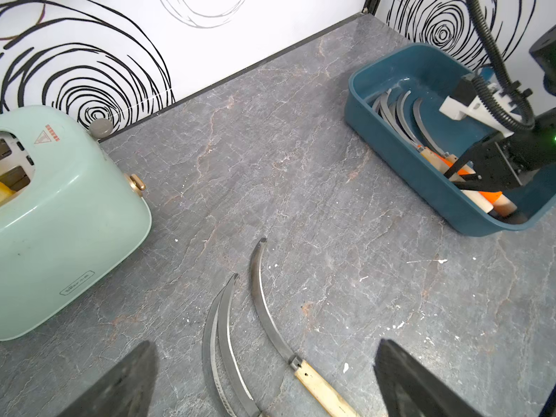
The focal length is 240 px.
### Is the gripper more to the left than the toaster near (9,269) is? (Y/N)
N

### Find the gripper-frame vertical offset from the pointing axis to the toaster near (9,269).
5.3 cm down

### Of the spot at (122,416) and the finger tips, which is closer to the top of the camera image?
the finger tips

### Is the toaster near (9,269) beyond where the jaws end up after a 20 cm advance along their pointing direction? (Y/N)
N

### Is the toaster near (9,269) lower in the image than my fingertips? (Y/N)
N

